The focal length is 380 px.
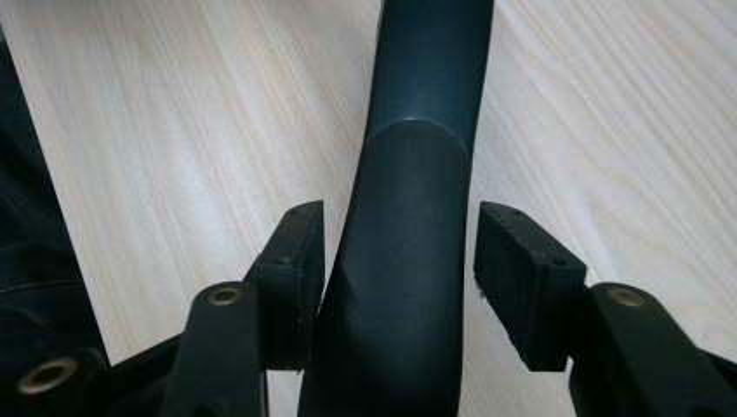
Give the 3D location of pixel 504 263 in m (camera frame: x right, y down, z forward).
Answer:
(0.030, 0.012, 0.083)

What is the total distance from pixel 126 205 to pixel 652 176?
26.8cm

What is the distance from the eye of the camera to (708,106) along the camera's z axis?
0.198 metres

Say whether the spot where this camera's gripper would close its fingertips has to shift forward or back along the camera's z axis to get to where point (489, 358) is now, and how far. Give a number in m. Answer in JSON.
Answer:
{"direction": "forward", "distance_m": 0.061}

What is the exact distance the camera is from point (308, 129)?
19.9 centimetres

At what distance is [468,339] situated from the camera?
0.175 metres

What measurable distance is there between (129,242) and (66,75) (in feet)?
0.345

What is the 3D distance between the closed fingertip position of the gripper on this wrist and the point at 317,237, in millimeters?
33

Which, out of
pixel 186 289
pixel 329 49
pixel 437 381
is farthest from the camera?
pixel 329 49

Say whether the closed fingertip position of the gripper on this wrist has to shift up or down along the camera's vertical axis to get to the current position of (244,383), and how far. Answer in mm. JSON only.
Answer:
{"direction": "down", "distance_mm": 17}

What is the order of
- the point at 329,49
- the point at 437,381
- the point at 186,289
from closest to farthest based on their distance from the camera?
the point at 437,381 → the point at 186,289 → the point at 329,49

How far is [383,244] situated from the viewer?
7.7 centimetres

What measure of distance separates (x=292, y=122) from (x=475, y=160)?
0.318 feet

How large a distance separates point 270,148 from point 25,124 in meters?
0.154

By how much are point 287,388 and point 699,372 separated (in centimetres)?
15.8

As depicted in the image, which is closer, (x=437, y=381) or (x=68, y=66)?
(x=437, y=381)

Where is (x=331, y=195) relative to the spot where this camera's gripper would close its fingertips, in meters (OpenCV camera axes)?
(-0.027, -0.013, 0.078)

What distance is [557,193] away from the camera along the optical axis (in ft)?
0.620

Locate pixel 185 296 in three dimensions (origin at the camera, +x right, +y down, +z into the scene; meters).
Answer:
(-0.088, 0.043, 0.182)

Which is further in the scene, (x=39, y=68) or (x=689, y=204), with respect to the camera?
(x=39, y=68)

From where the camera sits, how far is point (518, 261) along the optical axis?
77 mm

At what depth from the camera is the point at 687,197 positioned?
18.7 centimetres

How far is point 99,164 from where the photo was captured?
7.75 inches

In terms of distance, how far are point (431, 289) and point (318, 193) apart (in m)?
0.124

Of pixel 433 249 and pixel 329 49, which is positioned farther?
pixel 329 49

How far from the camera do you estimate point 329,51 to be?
208mm

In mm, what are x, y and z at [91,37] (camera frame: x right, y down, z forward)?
(-158, -97, 213)
